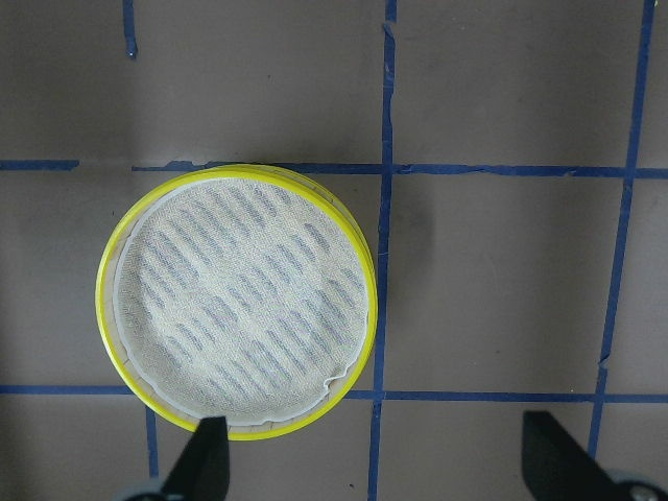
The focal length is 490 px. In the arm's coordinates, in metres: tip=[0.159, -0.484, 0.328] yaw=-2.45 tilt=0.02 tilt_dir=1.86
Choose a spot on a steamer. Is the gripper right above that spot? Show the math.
Steamer: pixel (240, 312)
Spot straight below the gripper: (354, 282)
Error right in the image ≈ -0.096 m
Error up in the image ≈ -0.025 m
Image right, in the arm's axes = (cos(yaw), sin(yaw)) = (cos(-2.45), sin(-2.45)) = (-0.770, -0.638)
Image up, in the arm's axes = (-sin(yaw), cos(yaw)) = (0.638, -0.770)
Move = error right * image right + error up * image up = -0.096 * (-0.770, -0.638) + (-0.025) * (0.638, -0.770) = (0.058, 0.080) m
New position = tip + move = (0.159, -0.484) + (0.058, 0.080) = (0.217, -0.404) m
Length of the move = sqrt(0.058^2 + 0.080^2) = 0.099 m
Lined up (within 0.02 m)? 0.099 >= 0.02, so no
